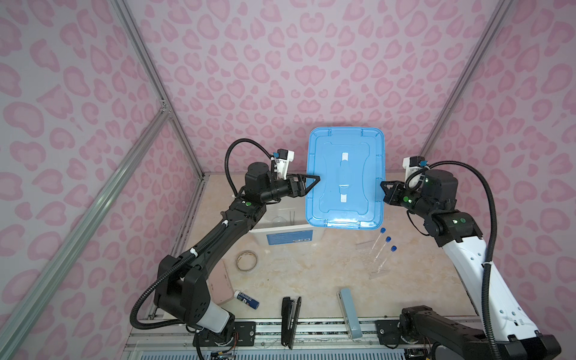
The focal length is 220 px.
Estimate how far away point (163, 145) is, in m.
0.953
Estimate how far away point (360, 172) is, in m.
0.735
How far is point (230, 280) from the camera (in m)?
0.869
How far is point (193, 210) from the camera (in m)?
1.111
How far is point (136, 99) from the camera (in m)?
0.794
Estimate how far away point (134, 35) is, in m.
0.743
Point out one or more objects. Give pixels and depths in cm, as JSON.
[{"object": "blue glue stick", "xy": [238, 294], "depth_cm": 81.1}, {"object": "pink glasses case", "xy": [220, 282], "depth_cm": 83.5}, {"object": "round wire ring", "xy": [246, 260], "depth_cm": 92.1}]
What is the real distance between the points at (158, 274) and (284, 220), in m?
0.615
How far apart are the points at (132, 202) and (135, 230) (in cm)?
9.6
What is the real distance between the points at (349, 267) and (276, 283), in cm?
29.6
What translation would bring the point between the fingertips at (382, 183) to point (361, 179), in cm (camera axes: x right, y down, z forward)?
-6.4, -1.2, 0.8
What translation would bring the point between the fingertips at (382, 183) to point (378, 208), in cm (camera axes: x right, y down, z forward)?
-1.2, 8.2, 0.1
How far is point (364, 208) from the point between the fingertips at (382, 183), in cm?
9.9
